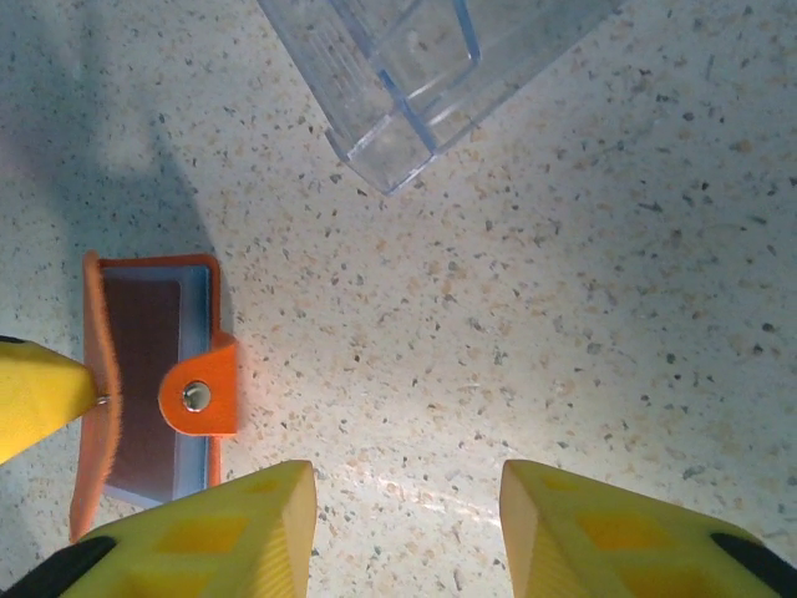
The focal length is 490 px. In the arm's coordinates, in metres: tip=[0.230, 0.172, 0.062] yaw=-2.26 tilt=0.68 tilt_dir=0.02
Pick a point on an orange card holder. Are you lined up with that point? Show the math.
Orange card holder: pixel (143, 361)
Where the gripper would land, going straight down: (492, 429)
Error right in the picture: about -0.140 m
Error up in the picture: about 0.016 m
Picture right, in the arm's axes = (cos(yaw), sin(yaw)) = (cos(-2.26), sin(-2.26)) = (-0.636, -0.772)
Picture up, in the arm's axes = (-sin(yaw), cos(yaw)) = (0.772, -0.636)
Move = error right * picture right + error up * picture up = -0.140 * (-0.636, -0.772) + 0.016 * (0.772, -0.636) = (0.101, 0.098) m
Target = tip + move = (0.230, 0.172) + (0.101, 0.098) = (0.331, 0.270) m
Length of the move = sqrt(0.101^2 + 0.098^2) = 0.141 m
Lined up (within 0.02 m)? 0.141 >= 0.02, so no
